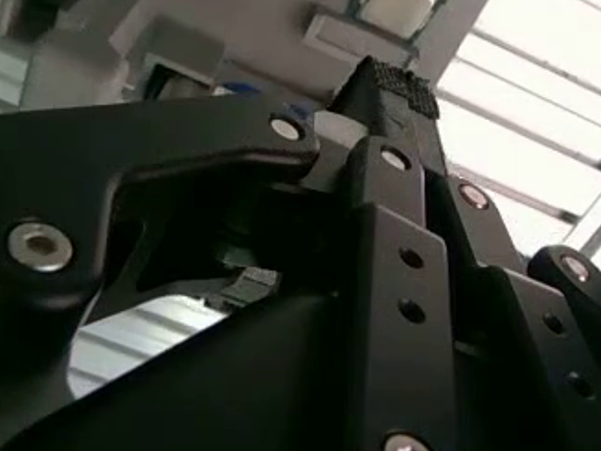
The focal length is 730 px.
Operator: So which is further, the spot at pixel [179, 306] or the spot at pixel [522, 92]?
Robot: The spot at pixel [179, 306]
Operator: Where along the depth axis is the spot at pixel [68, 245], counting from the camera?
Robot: 3.1 inches
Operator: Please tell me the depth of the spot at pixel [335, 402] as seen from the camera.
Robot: 3.0 inches
